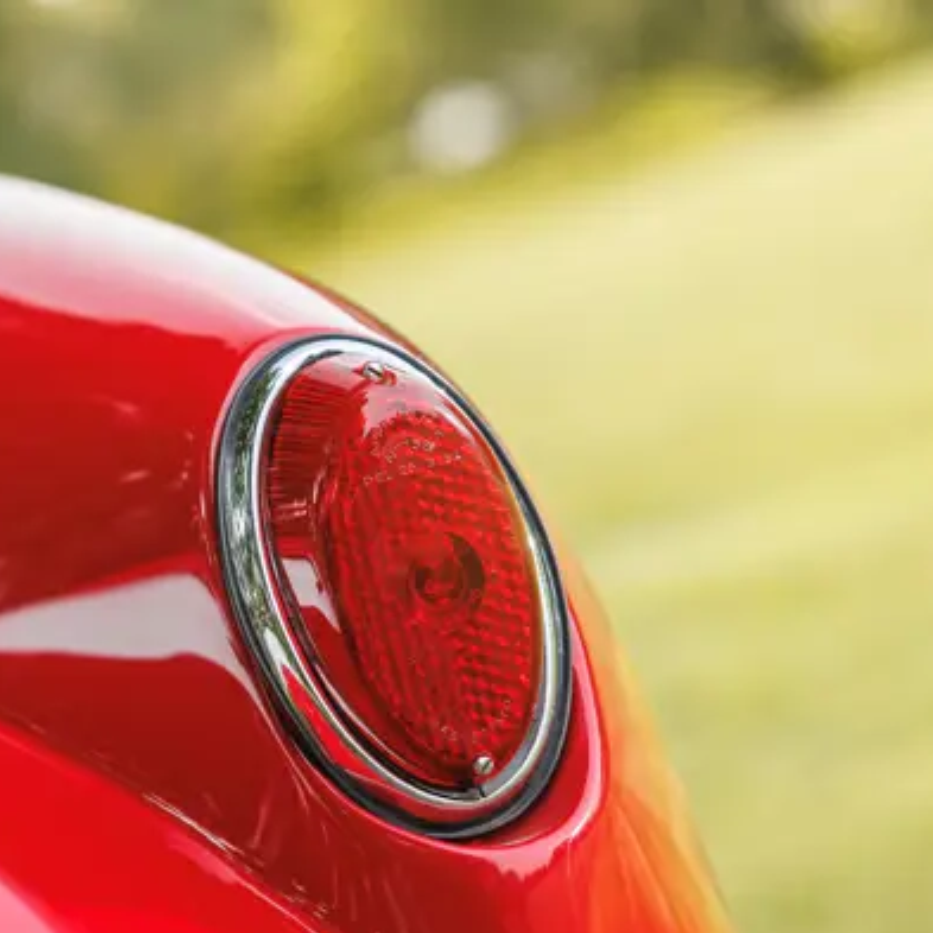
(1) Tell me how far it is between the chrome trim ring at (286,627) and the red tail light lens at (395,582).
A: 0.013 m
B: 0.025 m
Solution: B
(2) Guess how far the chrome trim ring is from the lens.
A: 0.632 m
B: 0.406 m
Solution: A
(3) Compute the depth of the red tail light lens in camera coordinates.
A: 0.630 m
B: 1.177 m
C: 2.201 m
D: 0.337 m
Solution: A
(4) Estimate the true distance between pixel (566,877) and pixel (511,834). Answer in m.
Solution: 0.015 m
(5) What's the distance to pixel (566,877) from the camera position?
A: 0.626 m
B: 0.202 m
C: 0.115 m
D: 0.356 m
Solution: A
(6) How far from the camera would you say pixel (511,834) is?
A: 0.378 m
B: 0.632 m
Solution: B
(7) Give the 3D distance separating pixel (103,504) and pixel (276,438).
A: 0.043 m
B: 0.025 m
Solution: A
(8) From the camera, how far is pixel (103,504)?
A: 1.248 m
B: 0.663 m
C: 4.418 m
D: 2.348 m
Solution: B
